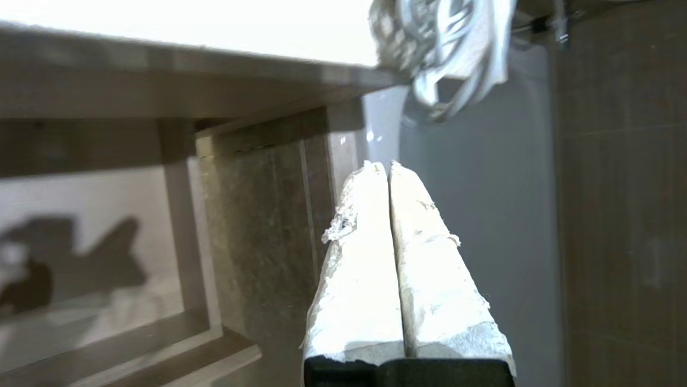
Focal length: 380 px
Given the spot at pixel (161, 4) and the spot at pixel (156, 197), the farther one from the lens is the spot at pixel (156, 197).
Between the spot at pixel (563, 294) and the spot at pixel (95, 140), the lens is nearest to the spot at pixel (95, 140).
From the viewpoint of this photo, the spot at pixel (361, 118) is 0.53 m away.
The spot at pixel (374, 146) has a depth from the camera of 0.54 m.
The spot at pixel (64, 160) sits 0.59 m from the camera.
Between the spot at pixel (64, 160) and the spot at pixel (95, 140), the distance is 0.05 m.
